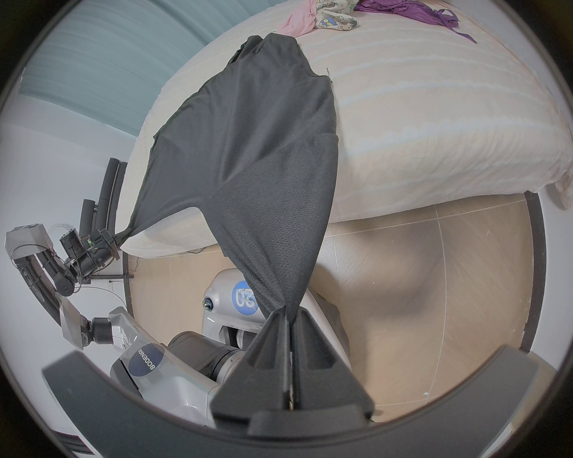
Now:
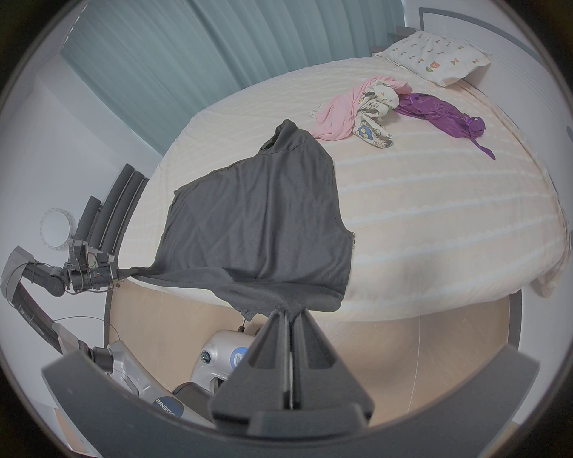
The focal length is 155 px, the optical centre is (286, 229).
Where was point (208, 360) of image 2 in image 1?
[210, 307]
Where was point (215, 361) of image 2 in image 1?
[217, 307]
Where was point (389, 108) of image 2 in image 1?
[349, 3]
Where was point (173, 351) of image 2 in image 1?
[190, 319]
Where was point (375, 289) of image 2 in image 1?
[374, 124]
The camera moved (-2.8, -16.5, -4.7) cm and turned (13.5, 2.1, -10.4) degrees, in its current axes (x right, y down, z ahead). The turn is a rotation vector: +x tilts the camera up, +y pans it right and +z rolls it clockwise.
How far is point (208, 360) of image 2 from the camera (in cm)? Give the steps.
Match in image 1: (210, 307)
Lens distortion: too large to triangulate
Estimated depth ≈ 39.9 cm
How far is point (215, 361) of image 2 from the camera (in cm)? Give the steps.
Match in image 1: (217, 307)
Lens distortion: too large to triangulate
Estimated depth ≈ 39.7 cm
